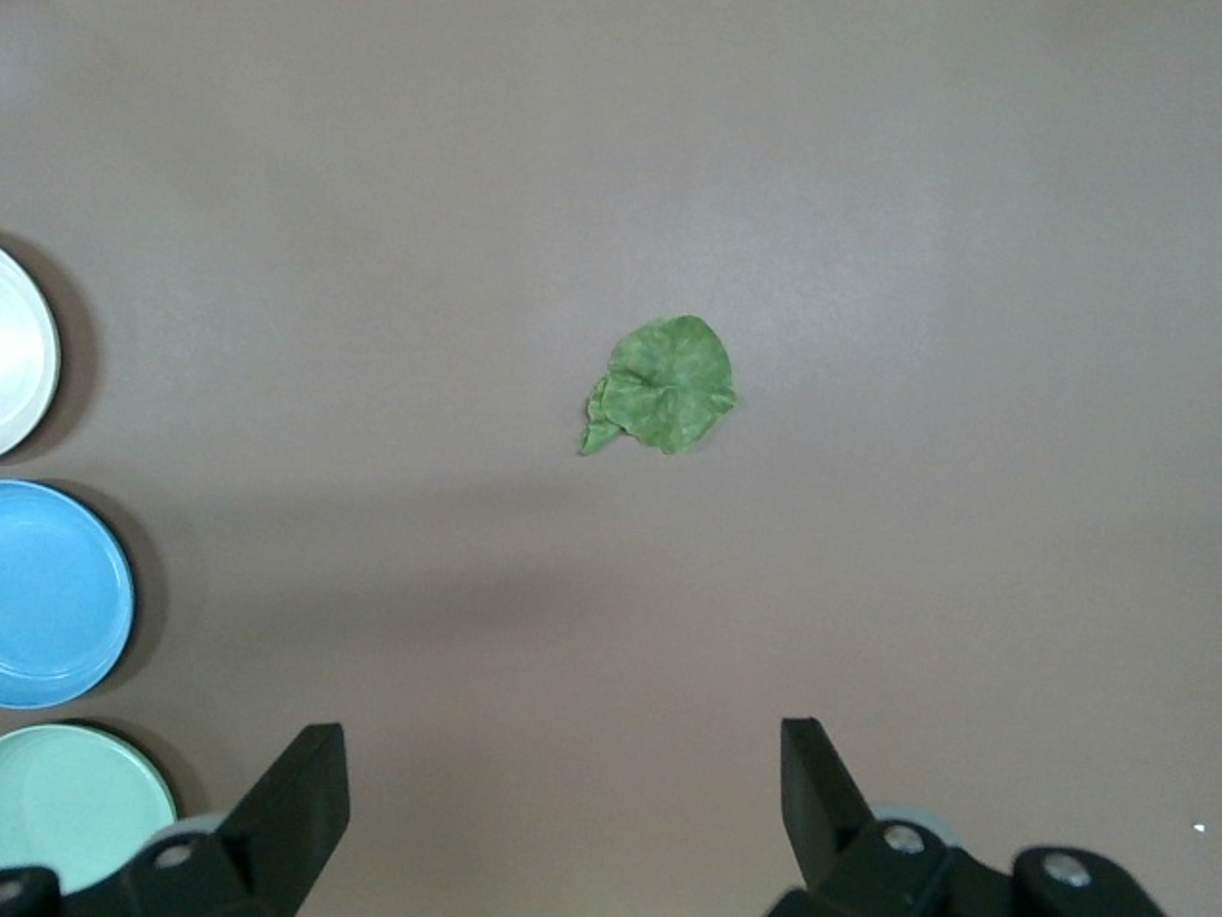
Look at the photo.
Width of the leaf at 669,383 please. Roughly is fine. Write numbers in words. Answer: ten centimetres
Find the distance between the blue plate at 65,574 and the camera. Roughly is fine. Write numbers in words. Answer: sixty-three centimetres
